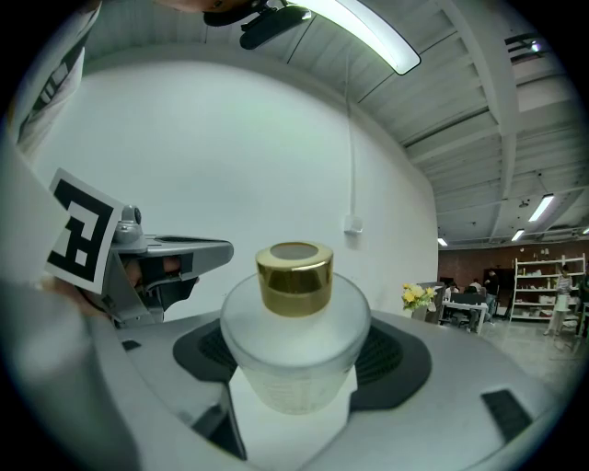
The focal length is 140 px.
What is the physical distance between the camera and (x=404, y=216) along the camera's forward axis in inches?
39.18

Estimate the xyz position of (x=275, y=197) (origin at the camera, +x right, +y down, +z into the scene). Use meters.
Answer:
(-0.083, -0.152, 0.524)

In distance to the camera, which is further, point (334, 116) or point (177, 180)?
point (334, 116)

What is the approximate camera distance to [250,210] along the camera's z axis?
48.0 cm

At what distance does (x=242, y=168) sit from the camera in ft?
1.562

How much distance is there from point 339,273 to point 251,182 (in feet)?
1.801

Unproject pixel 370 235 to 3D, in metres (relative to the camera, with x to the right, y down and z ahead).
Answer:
(0.427, -0.002, 0.752)

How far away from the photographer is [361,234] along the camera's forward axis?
715 mm

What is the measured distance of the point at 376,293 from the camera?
2.480 feet

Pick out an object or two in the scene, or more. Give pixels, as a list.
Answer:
- bottle (294, 355)

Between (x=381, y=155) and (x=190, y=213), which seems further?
(x=381, y=155)

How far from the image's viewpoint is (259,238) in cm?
48.7

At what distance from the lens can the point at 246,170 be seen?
481mm

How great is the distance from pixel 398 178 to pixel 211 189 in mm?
1410

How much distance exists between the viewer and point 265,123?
1.742ft

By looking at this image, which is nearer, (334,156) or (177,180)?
(177,180)

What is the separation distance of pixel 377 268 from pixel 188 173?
3.414ft

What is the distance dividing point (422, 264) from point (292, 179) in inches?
62.35
